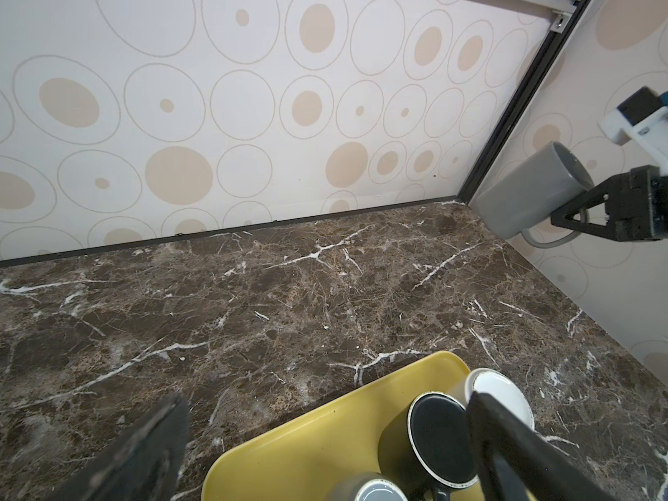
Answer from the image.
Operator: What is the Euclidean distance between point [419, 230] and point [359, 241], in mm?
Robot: Approximately 166 millimeters
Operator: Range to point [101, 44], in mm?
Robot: Approximately 342 millimeters
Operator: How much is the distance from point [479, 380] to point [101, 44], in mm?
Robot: Approximately 606 millimeters
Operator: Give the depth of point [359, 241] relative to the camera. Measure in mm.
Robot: Approximately 610 millimeters
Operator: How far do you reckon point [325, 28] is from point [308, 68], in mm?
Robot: Approximately 58 millimeters
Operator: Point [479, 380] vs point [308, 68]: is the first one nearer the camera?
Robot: Yes
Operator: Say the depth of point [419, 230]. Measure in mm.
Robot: Approximately 677 millimeters
